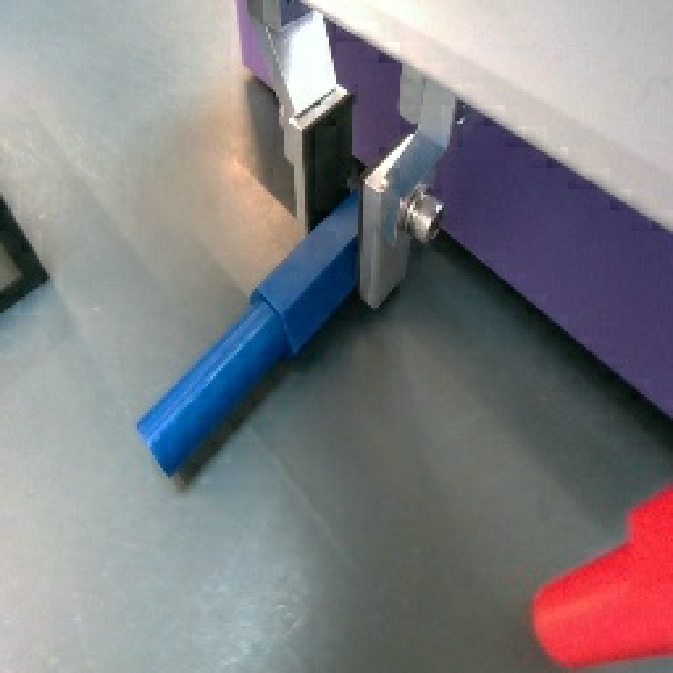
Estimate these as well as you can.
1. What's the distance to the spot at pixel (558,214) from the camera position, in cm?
The depth of the spot at pixel (558,214) is 12.2 centimeters.
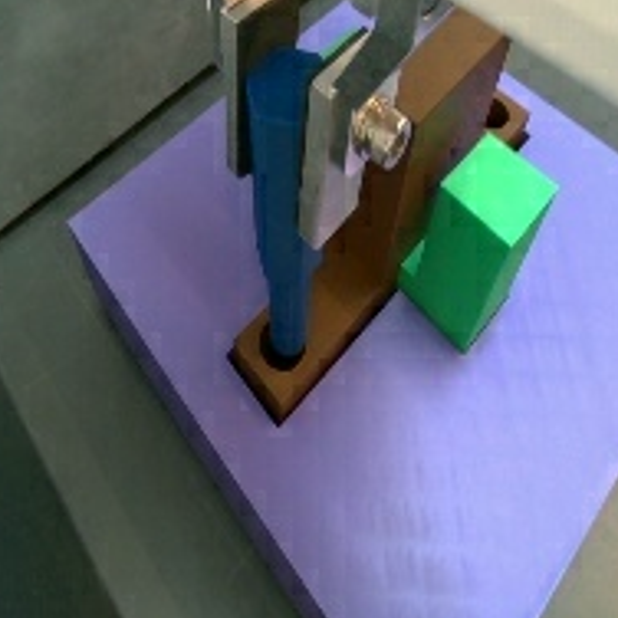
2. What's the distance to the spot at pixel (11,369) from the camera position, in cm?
The depth of the spot at pixel (11,369) is 26.9 centimeters.
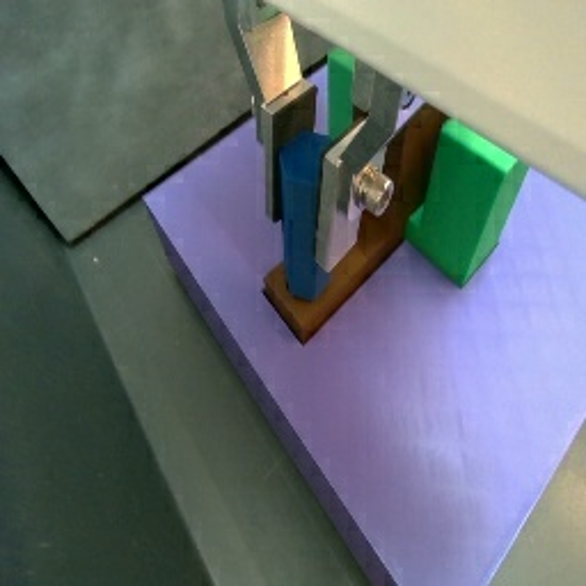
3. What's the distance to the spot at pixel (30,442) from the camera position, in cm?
The depth of the spot at pixel (30,442) is 13.8 centimeters.
